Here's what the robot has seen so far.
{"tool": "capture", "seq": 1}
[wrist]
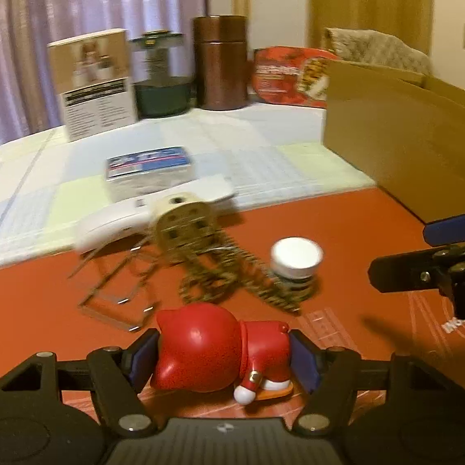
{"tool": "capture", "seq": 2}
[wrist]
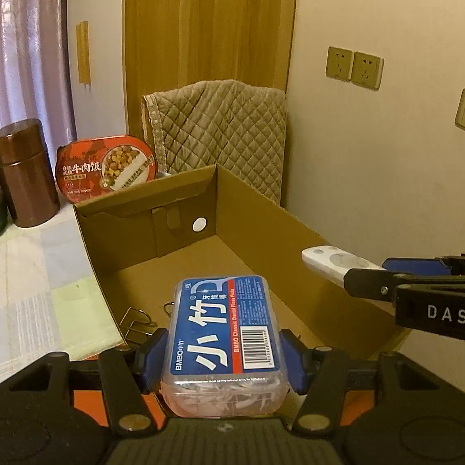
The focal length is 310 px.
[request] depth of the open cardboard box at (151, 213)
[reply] 40.7cm, roughly.
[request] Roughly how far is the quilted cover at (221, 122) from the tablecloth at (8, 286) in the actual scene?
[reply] Straight line: 58.9cm.
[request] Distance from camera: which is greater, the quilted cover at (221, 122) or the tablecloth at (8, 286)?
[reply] The quilted cover is farther.
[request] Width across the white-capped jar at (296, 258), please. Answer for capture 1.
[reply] The white-capped jar at (296, 258): about 2.9cm.
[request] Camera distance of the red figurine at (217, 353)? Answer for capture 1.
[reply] The camera is 12.7cm from the red figurine at (217, 353).
